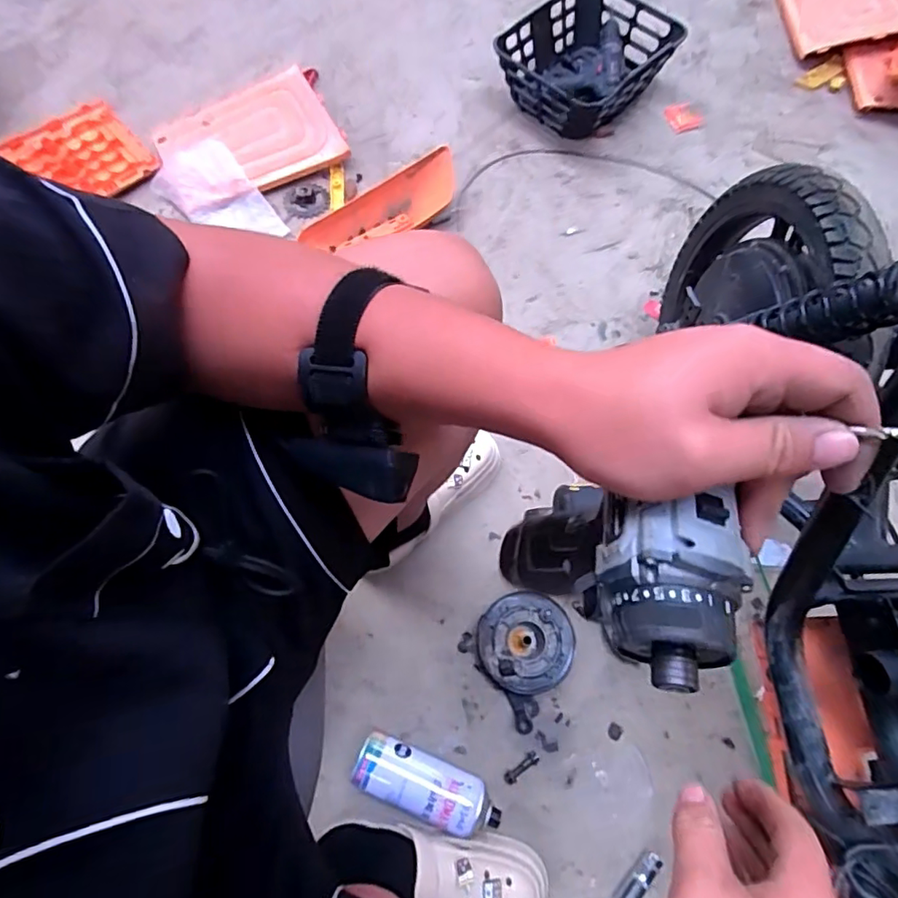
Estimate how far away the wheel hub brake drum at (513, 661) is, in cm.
74.9
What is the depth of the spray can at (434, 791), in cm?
67.7
